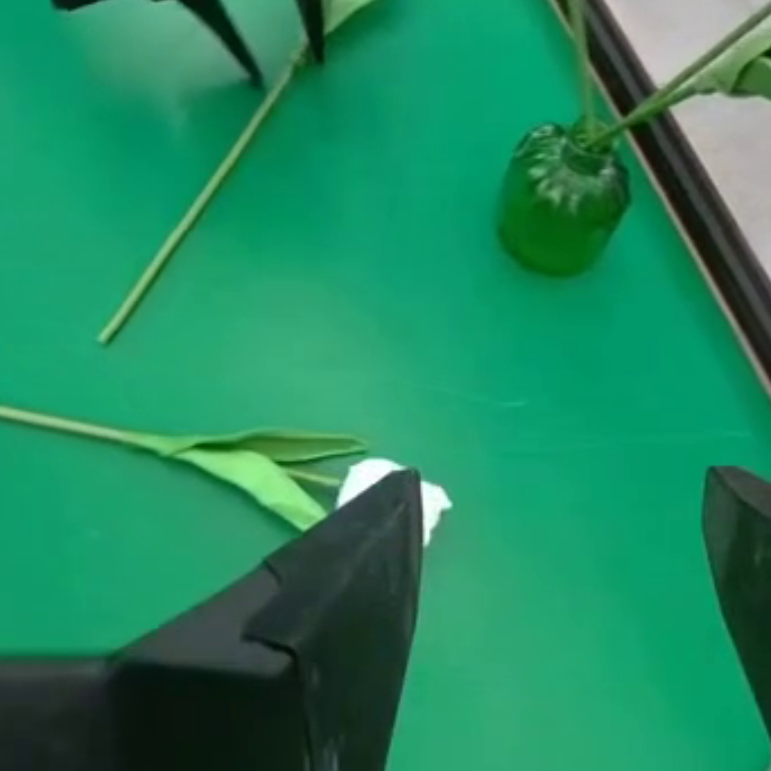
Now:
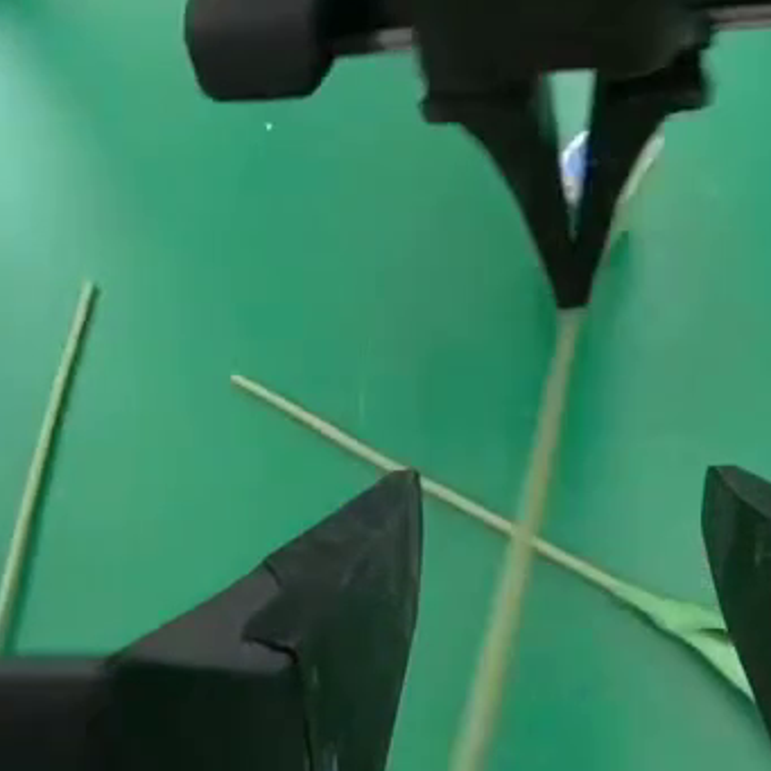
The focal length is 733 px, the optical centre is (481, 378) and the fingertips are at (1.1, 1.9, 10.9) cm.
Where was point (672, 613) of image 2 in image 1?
[167, 443]
